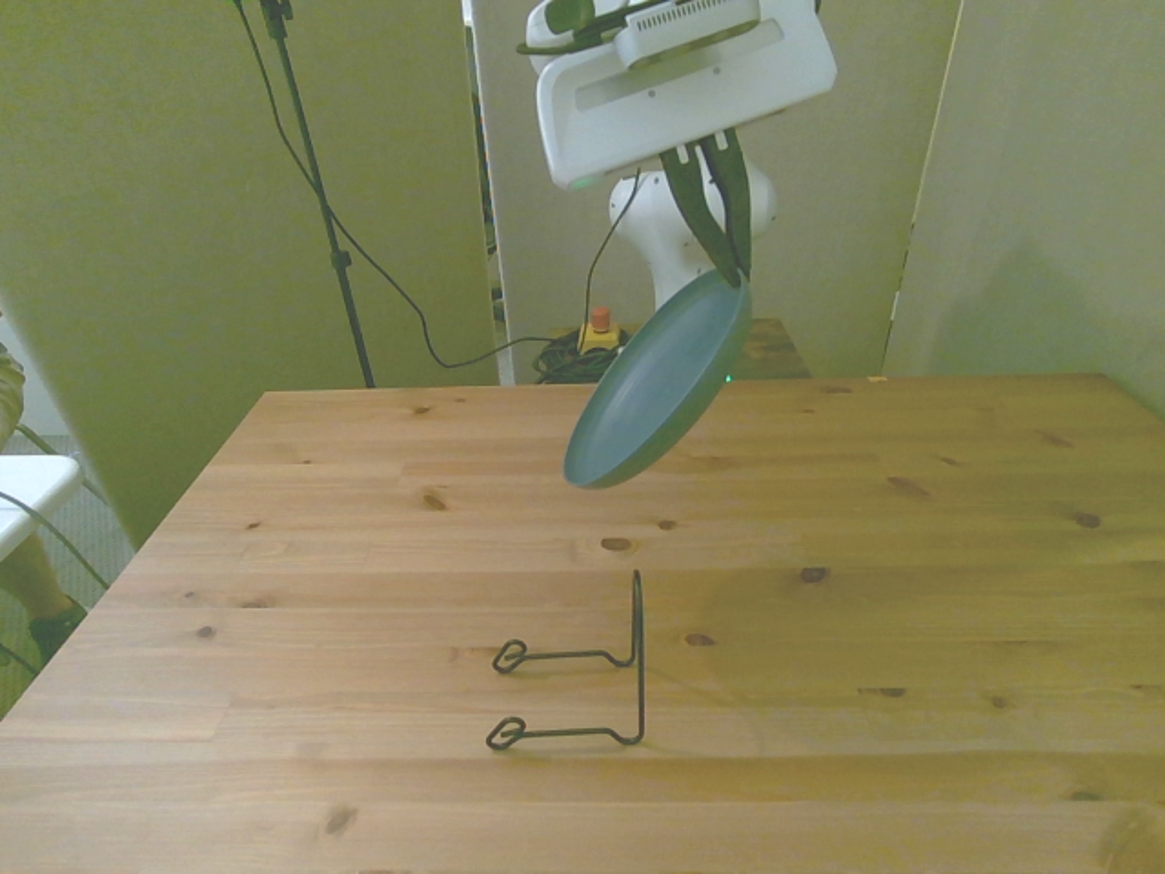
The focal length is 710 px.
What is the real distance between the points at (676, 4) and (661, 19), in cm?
1.2
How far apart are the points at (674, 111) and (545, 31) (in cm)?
9.4
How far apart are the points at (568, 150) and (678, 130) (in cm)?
7.3
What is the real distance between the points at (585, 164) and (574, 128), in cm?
2.3
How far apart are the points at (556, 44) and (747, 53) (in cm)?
12.3
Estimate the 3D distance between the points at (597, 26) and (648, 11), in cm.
3.3
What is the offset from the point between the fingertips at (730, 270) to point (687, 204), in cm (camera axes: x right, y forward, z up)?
-3.2, -1.1, 4.2
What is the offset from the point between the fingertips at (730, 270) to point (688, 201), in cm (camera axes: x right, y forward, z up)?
-3.2, -1.9, 4.2
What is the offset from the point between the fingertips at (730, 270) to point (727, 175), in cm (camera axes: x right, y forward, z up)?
-0.7, -2.1, 5.9
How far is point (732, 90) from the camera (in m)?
0.460
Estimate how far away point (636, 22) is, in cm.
44.9
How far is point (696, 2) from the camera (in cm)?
44.7
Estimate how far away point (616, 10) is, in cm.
43.3
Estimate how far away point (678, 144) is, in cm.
47.1
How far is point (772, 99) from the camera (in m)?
0.463
